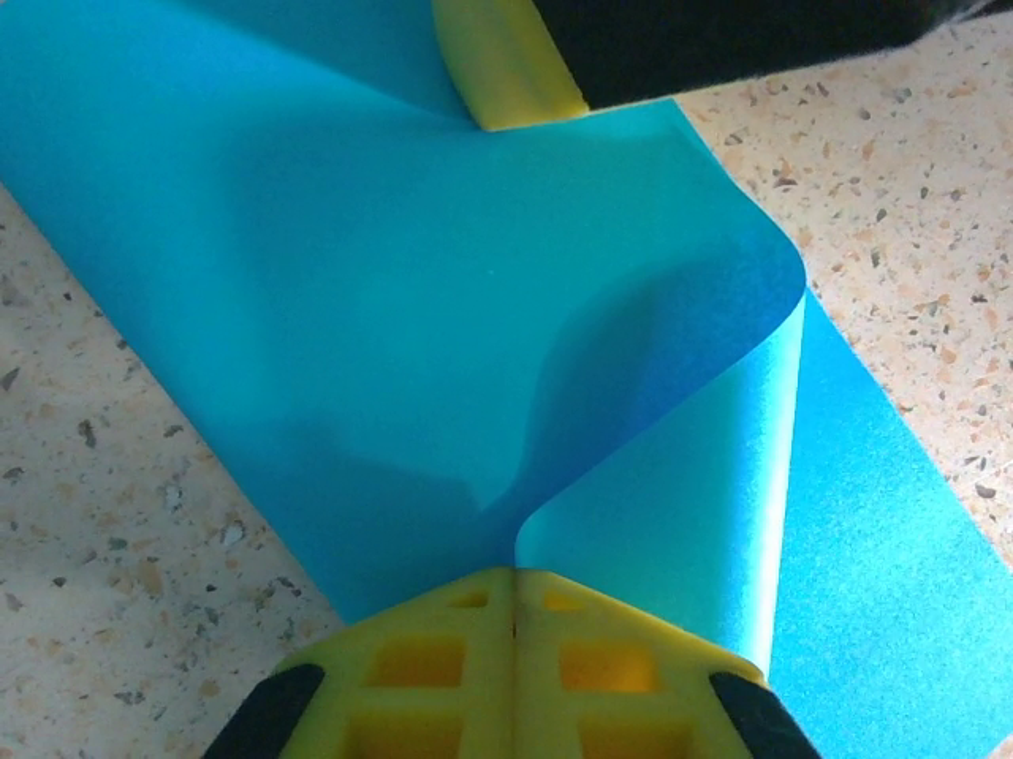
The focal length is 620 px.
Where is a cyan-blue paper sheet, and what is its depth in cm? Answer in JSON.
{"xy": [462, 348], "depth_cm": 10.0}
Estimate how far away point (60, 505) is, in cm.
9.4
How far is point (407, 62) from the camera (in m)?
0.101
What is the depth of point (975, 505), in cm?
11.3
